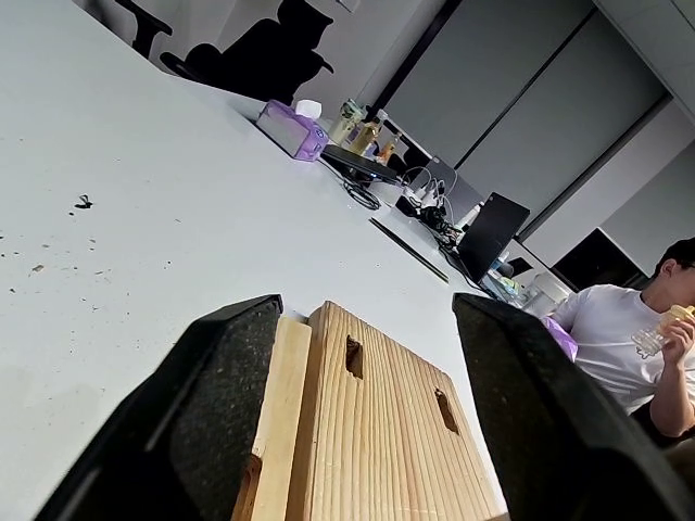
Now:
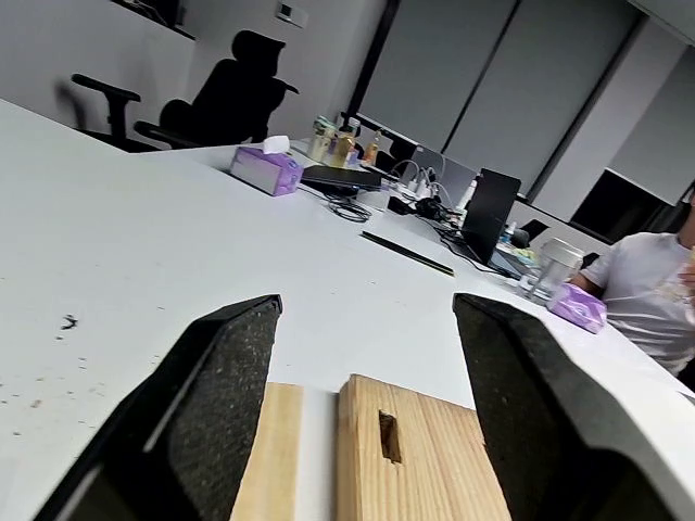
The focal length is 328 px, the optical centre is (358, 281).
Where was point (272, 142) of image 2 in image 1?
[305, 105]
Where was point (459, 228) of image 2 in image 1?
[456, 244]
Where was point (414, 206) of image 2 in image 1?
[419, 212]
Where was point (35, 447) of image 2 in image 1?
[30, 308]
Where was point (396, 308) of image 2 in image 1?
[395, 294]
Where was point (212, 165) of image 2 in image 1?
[239, 111]
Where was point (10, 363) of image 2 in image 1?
[16, 220]
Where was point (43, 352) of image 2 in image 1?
[53, 221]
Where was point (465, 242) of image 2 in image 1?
[459, 258]
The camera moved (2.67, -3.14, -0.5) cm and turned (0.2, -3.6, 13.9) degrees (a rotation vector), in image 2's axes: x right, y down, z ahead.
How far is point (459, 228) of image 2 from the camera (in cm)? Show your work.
In image 1: (456, 244)
Lens distortion: small
With the camera's turn undone = (456, 244) rotated by (-0.2, 3.6, -13.9) degrees = (467, 219)
Parallax in y = 219 - 228 = -9 px, too small to triangulate
Depth ≈ 115.9 cm
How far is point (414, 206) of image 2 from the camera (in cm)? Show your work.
In image 1: (419, 212)
Lens distortion: small
With the camera's turn undone = (419, 212) rotated by (-0.2, 3.6, -13.9) degrees = (422, 197)
Parallax in y = 197 - 206 = -9 px, too small to triangulate
Depth ≈ 118.9 cm
